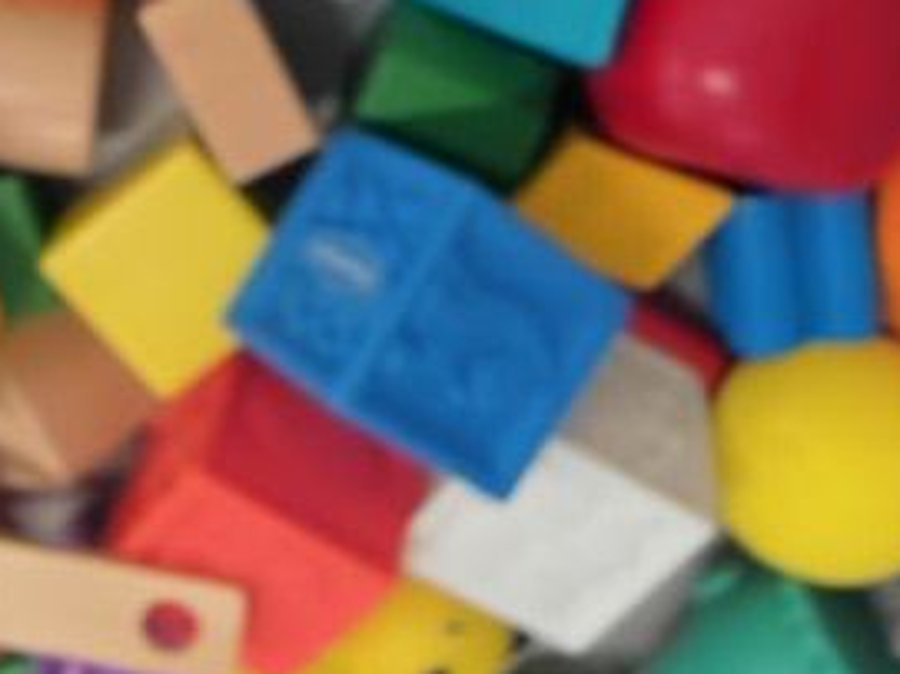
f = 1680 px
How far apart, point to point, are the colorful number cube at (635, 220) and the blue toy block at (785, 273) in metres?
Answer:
0.038
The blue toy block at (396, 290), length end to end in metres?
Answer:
0.075
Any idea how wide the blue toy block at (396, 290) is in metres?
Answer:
0.053
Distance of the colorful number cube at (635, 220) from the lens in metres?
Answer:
0.384
